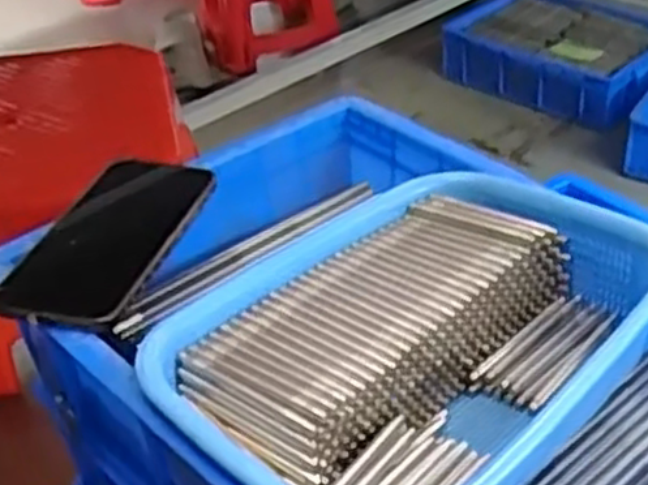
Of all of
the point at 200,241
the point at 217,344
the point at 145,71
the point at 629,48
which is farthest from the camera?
the point at 629,48

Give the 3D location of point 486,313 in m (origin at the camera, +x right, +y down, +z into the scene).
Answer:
(0.098, 0.043, 0.535)

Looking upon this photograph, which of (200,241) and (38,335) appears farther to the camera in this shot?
(200,241)

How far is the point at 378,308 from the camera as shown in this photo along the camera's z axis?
526mm

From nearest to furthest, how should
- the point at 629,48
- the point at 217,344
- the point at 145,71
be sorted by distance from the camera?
1. the point at 217,344
2. the point at 145,71
3. the point at 629,48

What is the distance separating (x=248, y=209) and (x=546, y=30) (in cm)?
143.0

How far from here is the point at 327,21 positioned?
2.132 metres

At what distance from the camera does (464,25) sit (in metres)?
1.923

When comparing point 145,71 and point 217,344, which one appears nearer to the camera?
point 217,344

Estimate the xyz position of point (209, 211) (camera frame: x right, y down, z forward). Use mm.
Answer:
(-78, -20, 639)

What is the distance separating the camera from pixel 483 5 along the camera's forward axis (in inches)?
77.08

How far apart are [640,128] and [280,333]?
1202mm

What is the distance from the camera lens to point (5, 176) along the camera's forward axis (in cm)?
75.3

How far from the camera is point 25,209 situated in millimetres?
720

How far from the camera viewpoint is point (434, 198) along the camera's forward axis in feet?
1.987

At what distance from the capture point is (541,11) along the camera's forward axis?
1.924m

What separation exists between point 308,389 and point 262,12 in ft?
5.853

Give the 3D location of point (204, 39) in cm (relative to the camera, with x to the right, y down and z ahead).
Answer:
(-23.9, -40.8, 194.5)

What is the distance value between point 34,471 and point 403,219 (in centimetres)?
79.3

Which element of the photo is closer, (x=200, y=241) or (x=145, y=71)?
(x=200, y=241)

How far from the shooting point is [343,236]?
581 millimetres

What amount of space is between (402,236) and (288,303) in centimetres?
9.9

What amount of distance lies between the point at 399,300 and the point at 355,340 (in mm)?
51
